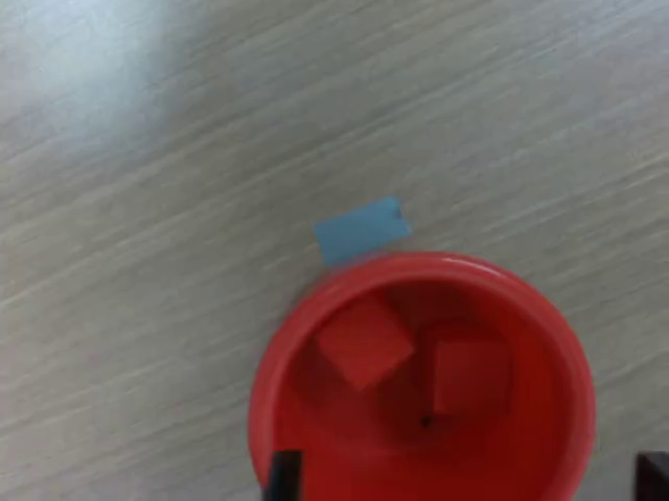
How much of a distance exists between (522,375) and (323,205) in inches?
3.64

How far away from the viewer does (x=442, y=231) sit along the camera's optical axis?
0.244 m

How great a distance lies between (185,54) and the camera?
0.229m

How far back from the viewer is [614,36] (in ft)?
0.779

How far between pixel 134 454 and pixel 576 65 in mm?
222

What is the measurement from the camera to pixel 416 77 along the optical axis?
235 mm

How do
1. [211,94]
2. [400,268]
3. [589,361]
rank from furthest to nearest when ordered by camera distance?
[589,361]
[211,94]
[400,268]

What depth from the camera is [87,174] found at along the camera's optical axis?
0.232 metres

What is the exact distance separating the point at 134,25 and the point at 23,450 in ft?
0.536

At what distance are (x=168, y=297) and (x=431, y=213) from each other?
104 mm

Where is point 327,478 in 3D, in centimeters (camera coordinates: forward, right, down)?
(21.2, -0.2, 7.5)

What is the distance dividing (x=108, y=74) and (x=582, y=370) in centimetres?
18.3

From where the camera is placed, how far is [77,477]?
9.76 inches

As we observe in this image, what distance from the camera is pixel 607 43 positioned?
0.238 meters

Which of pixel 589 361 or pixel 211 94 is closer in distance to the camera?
pixel 211 94

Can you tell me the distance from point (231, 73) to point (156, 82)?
0.027 meters

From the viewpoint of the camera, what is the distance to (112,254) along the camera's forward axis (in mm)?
237

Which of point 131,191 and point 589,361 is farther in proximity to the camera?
point 589,361

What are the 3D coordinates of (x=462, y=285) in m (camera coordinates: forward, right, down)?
(0.176, 0.036, 0.009)

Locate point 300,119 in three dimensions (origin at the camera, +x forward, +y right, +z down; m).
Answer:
(0.235, -0.012, -0.049)

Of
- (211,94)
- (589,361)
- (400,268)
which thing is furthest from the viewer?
(589,361)

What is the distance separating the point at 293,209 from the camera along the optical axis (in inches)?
9.41
